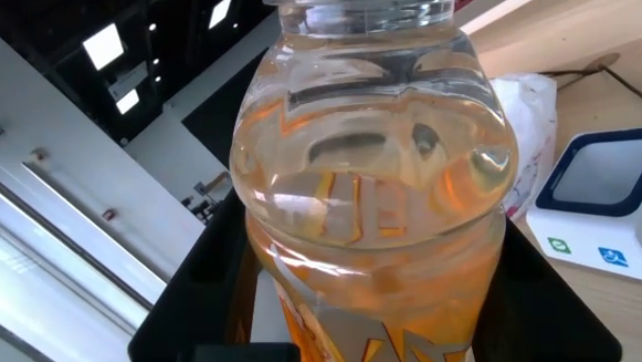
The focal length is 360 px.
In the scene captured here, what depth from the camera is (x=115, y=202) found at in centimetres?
297.4

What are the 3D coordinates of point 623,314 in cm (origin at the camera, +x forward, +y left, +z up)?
(28.7, -24.7, -10.9)

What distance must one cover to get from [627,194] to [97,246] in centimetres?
337.0

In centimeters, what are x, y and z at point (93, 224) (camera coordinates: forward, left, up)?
(289.4, 181.7, -34.5)

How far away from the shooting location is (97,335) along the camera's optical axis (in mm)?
2893

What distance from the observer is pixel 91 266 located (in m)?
2.87

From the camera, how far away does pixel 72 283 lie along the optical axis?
283.4cm

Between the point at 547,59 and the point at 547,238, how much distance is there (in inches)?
19.11

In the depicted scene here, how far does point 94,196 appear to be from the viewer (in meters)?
2.92

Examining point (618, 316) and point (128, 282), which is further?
point (128, 282)

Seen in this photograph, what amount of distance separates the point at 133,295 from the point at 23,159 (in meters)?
1.32

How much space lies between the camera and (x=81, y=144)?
289.1cm

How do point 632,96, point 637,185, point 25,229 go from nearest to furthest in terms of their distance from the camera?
1. point 637,185
2. point 632,96
3. point 25,229

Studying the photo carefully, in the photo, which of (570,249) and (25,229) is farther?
(25,229)

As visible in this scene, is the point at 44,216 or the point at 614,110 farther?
the point at 44,216

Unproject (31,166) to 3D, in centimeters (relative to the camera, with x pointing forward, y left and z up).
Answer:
(276.4, 220.1, 10.9)

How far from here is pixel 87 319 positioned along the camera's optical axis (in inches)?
113.12

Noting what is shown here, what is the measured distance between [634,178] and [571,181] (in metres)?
0.05

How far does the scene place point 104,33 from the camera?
3.51m

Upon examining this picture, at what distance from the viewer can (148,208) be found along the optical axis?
10.052 feet

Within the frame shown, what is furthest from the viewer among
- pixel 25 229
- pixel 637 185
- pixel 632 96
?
pixel 25 229

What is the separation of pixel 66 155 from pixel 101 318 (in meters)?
1.33

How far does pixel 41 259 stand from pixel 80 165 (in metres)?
0.77
